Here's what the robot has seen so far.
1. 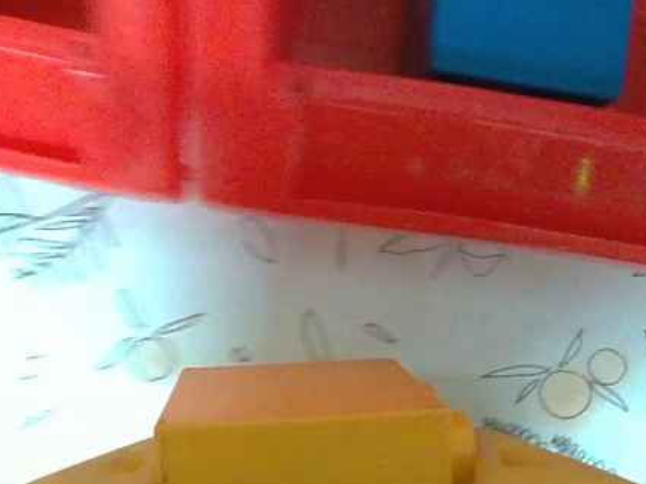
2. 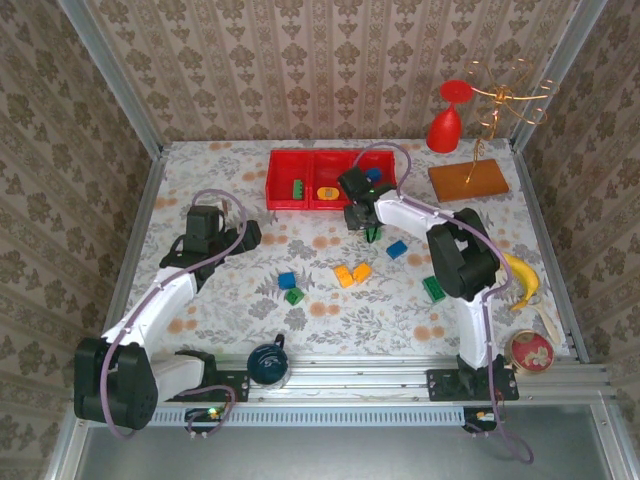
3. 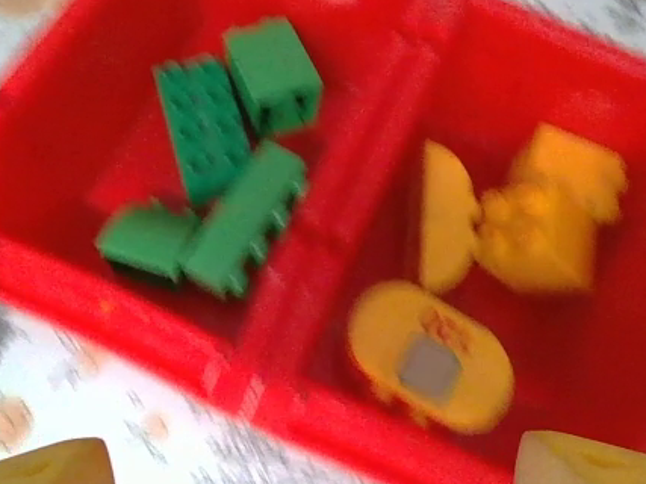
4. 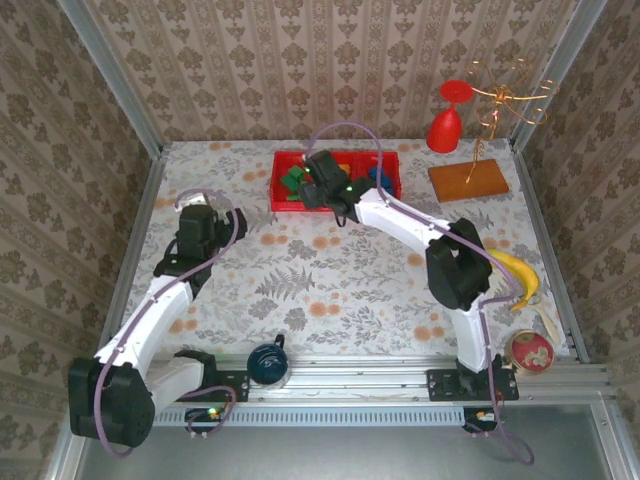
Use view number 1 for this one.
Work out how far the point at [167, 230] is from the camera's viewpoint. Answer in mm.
125 millimetres
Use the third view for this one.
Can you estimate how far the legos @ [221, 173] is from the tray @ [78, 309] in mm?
80 millimetres
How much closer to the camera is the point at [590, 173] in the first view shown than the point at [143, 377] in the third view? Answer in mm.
152 millimetres
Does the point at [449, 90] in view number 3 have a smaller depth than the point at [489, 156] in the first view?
No
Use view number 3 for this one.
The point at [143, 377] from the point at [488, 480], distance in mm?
137 millimetres
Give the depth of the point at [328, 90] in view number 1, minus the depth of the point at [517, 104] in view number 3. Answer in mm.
-180 millimetres
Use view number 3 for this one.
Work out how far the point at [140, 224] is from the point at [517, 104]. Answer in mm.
168 millimetres
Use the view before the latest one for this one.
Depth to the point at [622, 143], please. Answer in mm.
251 millimetres
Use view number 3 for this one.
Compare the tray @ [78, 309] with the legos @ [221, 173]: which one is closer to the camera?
The tray
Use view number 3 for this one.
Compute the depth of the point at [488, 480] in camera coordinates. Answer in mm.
196 millimetres
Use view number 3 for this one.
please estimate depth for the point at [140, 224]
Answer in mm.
230 millimetres
